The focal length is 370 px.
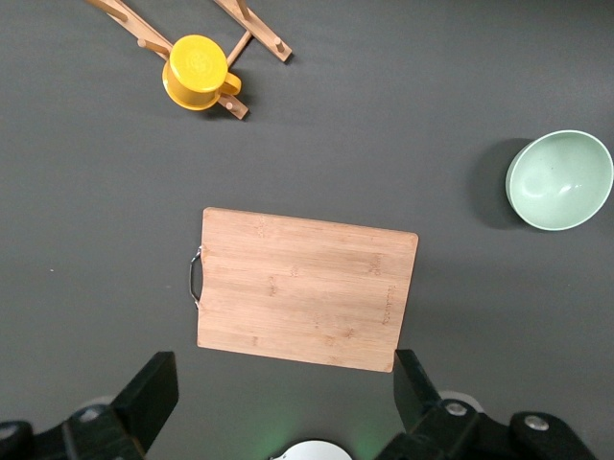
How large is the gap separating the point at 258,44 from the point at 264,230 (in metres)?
0.27

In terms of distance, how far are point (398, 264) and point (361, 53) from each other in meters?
0.31

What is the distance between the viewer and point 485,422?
105 mm

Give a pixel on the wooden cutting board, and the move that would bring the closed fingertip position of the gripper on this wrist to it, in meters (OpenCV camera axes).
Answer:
(305,301), offset (0.003, 0.045, 0.428)

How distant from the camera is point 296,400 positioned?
646 mm

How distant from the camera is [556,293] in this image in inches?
22.83

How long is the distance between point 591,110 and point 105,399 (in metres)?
0.92

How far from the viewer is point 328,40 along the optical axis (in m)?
0.52

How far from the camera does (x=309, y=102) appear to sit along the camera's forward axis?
53.6cm

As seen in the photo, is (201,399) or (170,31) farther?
(201,399)

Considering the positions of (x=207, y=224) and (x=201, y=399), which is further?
(x=201, y=399)

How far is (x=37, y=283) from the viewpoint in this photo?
24.54 inches

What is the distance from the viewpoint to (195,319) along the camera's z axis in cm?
62.3

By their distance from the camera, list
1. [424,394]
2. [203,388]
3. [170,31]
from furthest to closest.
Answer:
[203,388]
[170,31]
[424,394]

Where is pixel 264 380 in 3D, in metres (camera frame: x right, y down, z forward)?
(-0.079, 0.254, 0.641)

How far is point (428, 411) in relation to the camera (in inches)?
4.35

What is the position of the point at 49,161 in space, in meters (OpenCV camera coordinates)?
(-0.406, -0.113, 0.574)

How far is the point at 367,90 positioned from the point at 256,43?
17.1 centimetres
